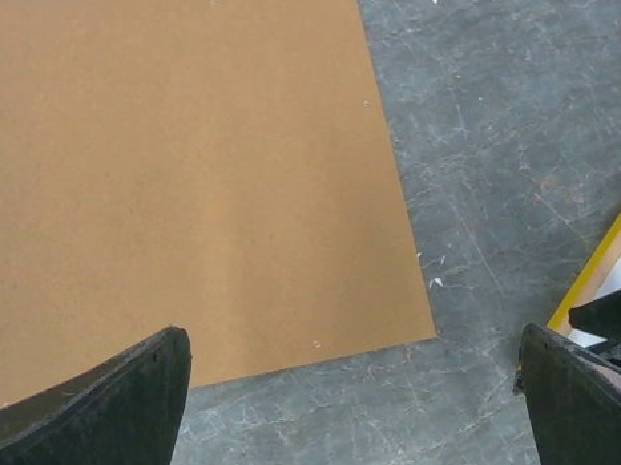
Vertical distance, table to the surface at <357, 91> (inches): 0.0
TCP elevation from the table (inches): 10.4
